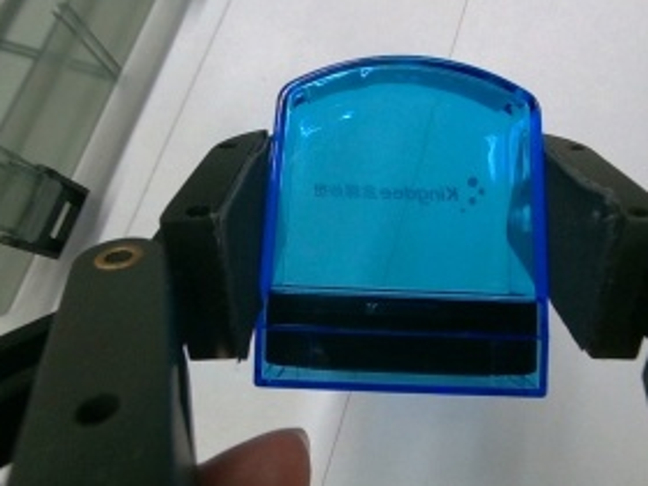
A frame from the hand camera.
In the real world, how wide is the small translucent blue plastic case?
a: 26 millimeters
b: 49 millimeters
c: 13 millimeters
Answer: b: 49 millimeters
